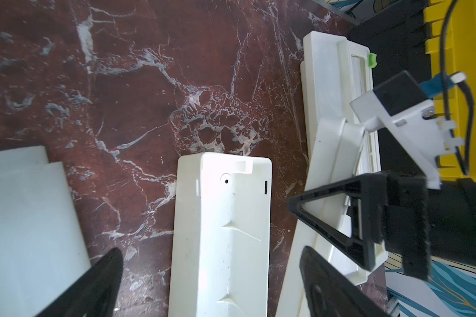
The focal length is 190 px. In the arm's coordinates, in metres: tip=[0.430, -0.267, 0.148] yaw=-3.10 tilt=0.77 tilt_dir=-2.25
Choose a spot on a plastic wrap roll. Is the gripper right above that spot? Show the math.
Plastic wrap roll: pixel (13, 207)
Going straight down, the gripper lands at: (146, 207)
Error right in the image ≈ -0.092 m
Error up in the image ≈ 0.019 m
Image right, in the arm's axes = (cos(yaw), sin(yaw)) = (cos(-3.10), sin(-3.10)) = (-0.999, -0.042)
Image up, in the arm's axes = (-sin(yaw), cos(yaw)) = (0.042, -0.999)
Move = error right × image right + error up × image up = -0.092 × (-0.999, -0.042) + 0.019 × (0.042, -0.999) = (0.093, -0.015) m
Target = tip + move = (0.430, -0.267) + (0.093, -0.015) = (0.523, -0.282) m
Length of the move = √(0.093² + (-0.015)²) = 0.094 m
Lined up (within 0.02 m)? 0.094 ≥ 0.02, so no
